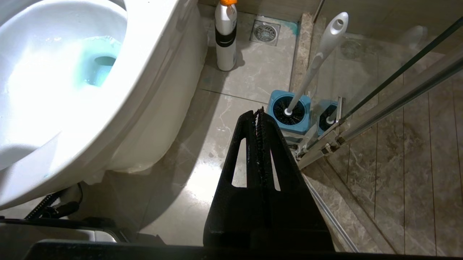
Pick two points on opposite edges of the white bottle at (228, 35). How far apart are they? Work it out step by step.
Physical size ~ 5.6 cm
Edge pixels: (215, 35), (236, 35)
Apparent size = 236 - 215 = 21 px
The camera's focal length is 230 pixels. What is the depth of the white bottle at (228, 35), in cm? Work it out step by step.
Depth = focal length * physical size / apparent size = 230 * 5.6 / 21 = 61.3 cm
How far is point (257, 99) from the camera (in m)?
0.758
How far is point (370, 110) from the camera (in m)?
0.296
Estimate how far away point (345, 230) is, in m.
0.581
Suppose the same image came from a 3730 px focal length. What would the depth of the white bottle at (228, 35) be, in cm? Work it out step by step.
Depth = focal length * physical size / apparent size = 3730 * 5.6 / 21 = 994.7 cm
